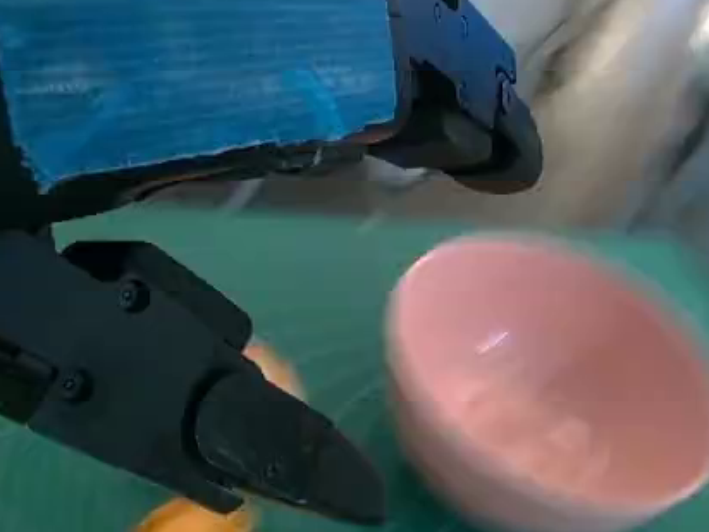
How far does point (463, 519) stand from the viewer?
391 mm

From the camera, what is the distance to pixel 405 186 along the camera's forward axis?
1612mm

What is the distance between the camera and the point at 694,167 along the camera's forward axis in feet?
3.495

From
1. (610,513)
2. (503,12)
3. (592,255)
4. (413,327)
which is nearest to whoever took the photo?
(610,513)

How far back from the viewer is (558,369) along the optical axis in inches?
17.79

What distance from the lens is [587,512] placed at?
0.975ft

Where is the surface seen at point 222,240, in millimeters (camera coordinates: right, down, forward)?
(-101, -20, 533)

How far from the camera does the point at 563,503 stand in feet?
0.971

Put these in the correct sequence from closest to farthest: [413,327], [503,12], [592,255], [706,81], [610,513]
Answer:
[610,513], [413,327], [592,255], [706,81], [503,12]

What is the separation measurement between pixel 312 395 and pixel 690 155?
88.6 centimetres

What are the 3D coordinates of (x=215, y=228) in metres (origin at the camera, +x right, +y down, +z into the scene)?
(-0.109, -0.030, 0.542)

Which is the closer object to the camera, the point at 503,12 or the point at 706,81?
the point at 706,81

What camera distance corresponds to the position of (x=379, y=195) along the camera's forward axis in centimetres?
156.0

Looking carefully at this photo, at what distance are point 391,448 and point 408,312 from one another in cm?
8.9

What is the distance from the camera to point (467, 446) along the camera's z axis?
1.013 feet

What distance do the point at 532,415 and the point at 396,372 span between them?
14.7cm

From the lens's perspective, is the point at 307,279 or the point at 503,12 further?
the point at 503,12

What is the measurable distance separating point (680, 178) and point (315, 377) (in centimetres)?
88.1

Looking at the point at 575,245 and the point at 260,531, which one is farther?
the point at 575,245

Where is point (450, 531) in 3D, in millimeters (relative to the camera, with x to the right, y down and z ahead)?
(54, 150, 383)

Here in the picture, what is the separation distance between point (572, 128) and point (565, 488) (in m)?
1.833

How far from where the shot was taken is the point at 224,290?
0.491m

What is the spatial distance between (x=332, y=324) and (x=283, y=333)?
0.123ft
